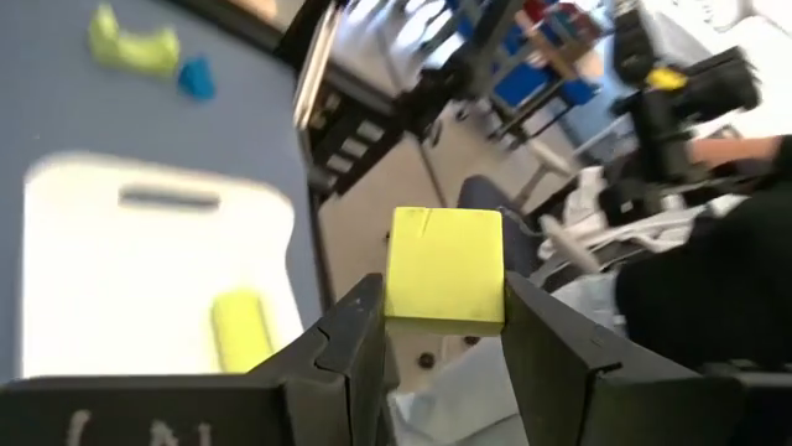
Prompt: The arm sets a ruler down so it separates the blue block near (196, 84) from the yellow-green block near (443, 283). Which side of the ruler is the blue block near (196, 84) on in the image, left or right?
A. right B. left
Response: B

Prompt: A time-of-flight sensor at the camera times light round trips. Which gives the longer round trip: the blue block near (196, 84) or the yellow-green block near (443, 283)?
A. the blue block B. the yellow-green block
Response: A

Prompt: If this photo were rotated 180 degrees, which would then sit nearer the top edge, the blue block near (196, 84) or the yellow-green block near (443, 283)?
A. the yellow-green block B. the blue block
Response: A

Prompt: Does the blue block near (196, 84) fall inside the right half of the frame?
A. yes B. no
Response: B

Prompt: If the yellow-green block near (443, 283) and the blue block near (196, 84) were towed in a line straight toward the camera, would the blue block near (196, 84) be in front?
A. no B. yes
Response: A

